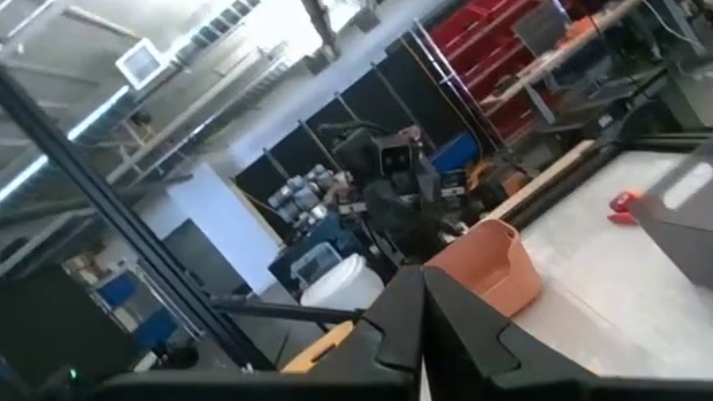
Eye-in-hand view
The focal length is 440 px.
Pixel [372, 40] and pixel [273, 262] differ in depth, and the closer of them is pixel [273, 262].
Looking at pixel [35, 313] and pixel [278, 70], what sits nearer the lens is pixel [35, 313].
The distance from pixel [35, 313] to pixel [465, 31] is 3.80m.
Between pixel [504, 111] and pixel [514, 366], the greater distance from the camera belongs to pixel [504, 111].
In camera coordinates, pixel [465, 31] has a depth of 3.85m.
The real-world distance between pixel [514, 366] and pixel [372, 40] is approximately 4.40m.
